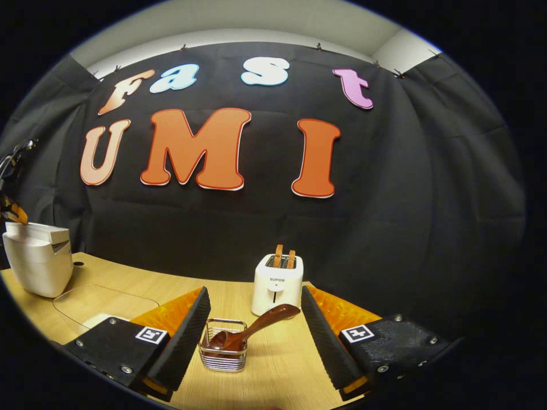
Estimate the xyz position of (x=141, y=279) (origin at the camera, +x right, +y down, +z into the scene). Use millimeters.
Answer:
(-455, 300, 467)

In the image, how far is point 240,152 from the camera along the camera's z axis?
0.559 meters

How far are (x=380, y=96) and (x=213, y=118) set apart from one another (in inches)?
29.31

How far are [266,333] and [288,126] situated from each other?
69.7cm

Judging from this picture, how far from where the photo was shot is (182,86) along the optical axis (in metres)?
0.511

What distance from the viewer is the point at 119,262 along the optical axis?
0.507m

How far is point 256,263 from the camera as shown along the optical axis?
605 millimetres

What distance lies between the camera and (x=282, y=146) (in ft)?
1.907

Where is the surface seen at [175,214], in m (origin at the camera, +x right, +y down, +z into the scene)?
(-0.321, 0.034, 0.541)

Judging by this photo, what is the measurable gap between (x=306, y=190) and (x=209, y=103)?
0.496 metres

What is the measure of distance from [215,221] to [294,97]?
0.583m

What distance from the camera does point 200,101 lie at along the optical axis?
0.528m

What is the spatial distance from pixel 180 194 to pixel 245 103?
42.3cm

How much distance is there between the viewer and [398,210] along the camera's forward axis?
21.60 inches

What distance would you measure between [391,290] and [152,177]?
954 millimetres

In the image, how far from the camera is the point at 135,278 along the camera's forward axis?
46.1 centimetres

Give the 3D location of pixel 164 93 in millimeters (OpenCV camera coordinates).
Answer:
(-408, -512, 496)

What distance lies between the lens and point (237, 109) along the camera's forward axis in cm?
54.4
